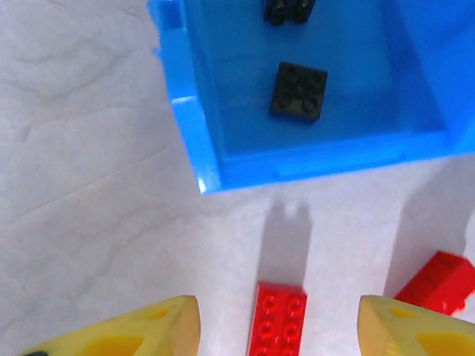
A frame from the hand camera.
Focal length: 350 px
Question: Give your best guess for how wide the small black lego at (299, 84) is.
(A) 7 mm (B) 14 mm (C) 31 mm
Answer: C

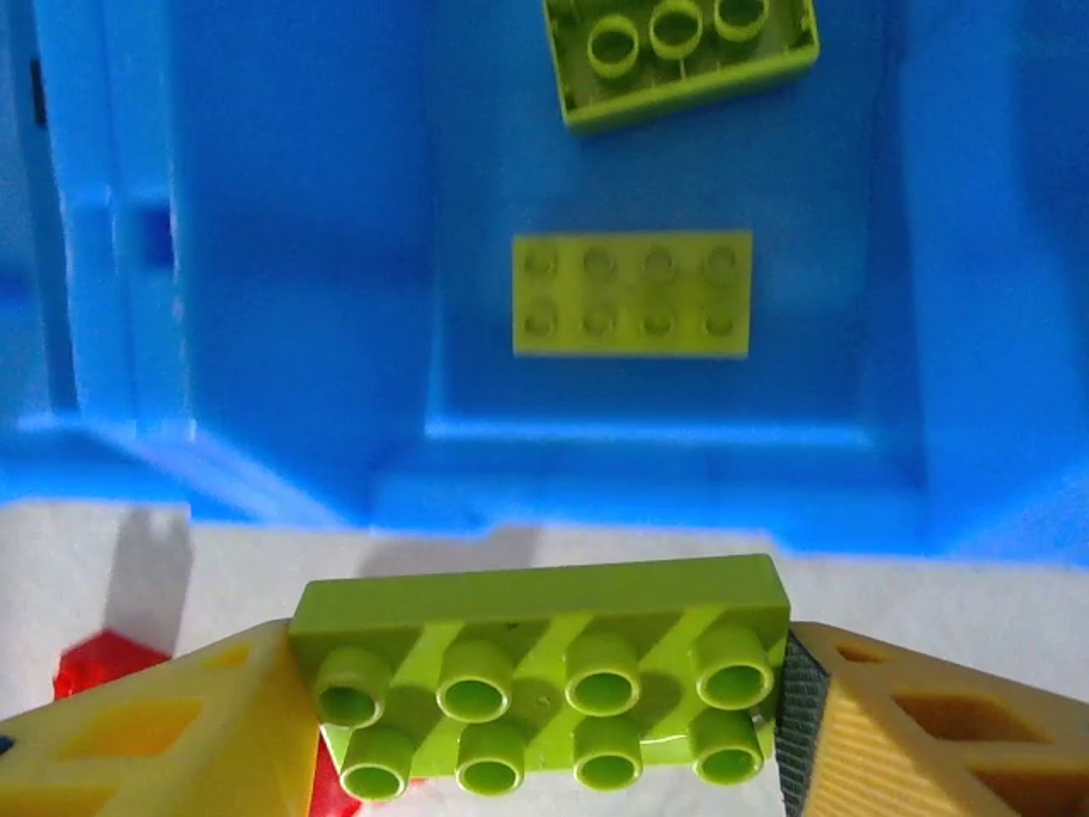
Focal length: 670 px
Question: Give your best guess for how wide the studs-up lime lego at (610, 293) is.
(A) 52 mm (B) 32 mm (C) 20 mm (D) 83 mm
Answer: B

